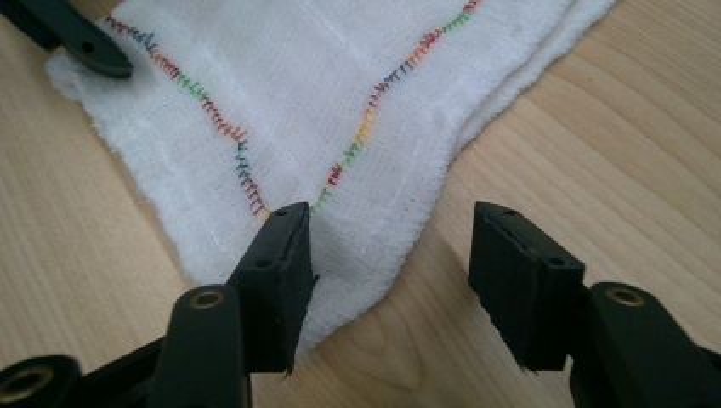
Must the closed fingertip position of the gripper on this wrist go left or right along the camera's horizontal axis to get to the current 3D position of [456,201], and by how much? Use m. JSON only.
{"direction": "right", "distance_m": 0.023}

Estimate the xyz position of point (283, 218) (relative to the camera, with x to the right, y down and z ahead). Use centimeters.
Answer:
(-1.8, 0.3, 8.6)

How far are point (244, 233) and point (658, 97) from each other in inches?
6.11

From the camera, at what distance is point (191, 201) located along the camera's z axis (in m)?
0.118

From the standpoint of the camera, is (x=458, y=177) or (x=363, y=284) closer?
(x=363, y=284)

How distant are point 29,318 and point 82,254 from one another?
0.85 inches

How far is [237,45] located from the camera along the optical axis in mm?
138

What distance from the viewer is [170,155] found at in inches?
4.89

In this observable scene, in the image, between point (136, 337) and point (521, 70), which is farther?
point (521, 70)

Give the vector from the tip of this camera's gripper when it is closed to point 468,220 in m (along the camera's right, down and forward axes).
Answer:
(0.026, -0.001, 0.007)

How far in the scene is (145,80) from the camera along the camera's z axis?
0.134 metres

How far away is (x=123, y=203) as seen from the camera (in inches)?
4.75

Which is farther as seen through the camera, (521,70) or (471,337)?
(521,70)

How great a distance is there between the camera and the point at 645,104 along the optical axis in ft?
0.446

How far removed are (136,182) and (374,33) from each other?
100 mm

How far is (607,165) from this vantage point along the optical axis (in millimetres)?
126

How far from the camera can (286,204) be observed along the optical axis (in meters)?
0.101

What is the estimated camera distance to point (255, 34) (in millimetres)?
138

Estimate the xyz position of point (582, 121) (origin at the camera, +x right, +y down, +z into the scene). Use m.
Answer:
(0.080, -0.030, 0.133)

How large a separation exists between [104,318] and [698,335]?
172 mm

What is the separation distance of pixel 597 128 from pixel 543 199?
3.7cm

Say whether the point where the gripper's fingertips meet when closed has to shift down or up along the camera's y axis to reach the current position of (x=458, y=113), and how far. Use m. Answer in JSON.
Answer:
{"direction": "up", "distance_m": 0.038}

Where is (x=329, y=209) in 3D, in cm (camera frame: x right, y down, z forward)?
(-0.8, 0.2, 9.9)

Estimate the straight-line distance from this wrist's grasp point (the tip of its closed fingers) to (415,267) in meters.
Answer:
0.015

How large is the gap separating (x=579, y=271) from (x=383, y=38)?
4.27 inches
